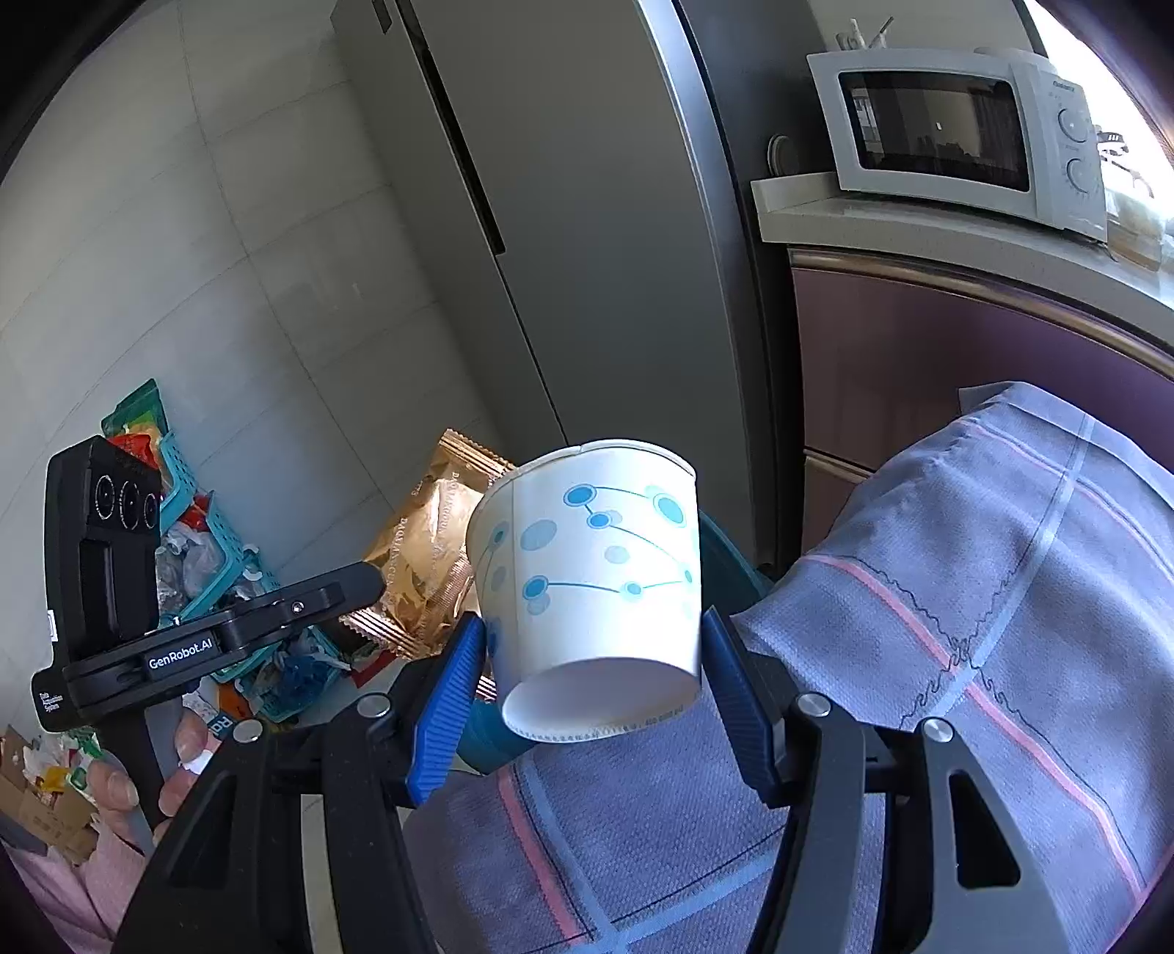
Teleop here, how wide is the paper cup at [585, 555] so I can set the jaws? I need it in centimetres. 5.9 centimetres.
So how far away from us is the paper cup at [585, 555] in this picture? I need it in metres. 0.109 metres.
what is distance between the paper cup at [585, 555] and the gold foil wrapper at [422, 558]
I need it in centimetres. 11.1 centimetres.
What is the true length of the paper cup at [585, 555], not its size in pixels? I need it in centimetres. 8.6 centimetres.
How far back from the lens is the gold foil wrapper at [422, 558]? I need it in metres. 0.192 metres.
